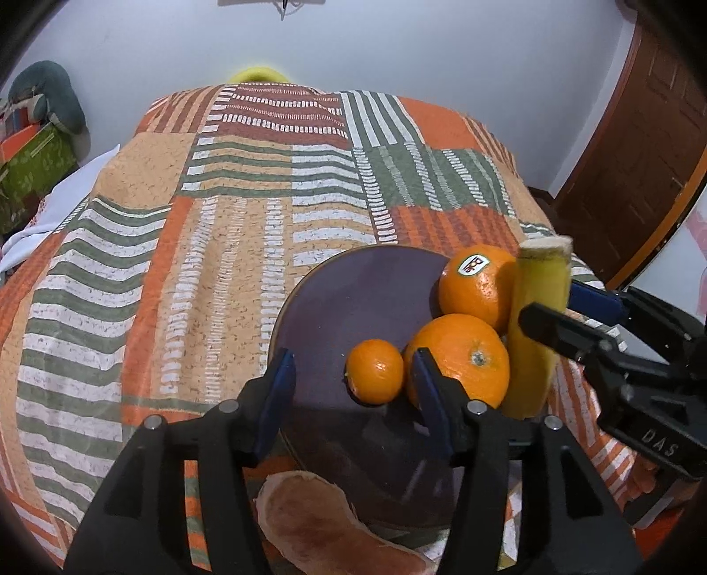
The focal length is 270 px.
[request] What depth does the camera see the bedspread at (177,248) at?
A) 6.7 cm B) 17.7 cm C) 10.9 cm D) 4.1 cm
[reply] B
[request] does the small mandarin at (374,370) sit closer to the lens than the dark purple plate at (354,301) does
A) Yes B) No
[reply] A
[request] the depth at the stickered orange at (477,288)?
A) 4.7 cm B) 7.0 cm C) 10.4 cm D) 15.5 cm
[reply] D
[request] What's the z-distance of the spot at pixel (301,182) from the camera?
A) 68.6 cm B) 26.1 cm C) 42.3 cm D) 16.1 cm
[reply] B
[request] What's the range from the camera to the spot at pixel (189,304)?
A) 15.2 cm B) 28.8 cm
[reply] A
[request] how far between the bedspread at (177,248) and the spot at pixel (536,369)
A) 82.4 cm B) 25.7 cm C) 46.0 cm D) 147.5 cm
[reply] B
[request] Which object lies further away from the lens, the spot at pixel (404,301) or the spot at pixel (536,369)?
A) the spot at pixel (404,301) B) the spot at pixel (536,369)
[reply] A
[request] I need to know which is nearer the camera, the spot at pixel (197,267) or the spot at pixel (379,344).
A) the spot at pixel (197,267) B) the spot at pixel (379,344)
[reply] B
